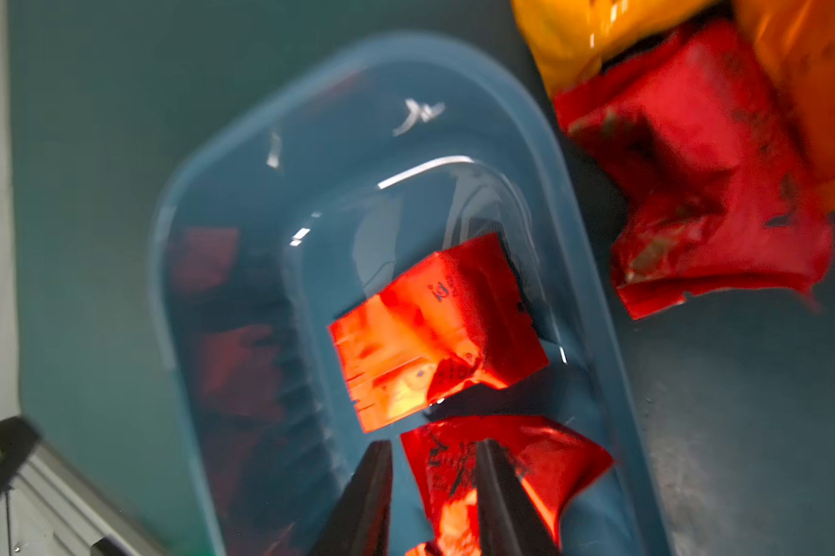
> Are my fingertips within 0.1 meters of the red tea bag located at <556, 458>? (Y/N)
Y.
